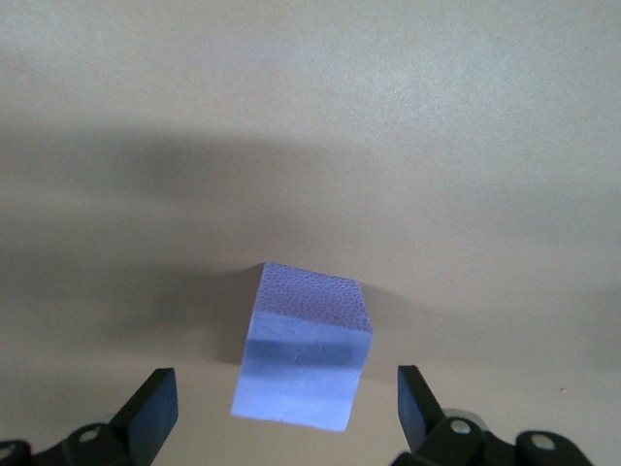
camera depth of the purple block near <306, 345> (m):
0.176
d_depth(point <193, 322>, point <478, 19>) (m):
0.048
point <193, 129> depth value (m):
0.203
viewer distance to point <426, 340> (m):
0.242
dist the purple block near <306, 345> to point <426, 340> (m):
0.102
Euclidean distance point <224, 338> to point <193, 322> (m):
0.022
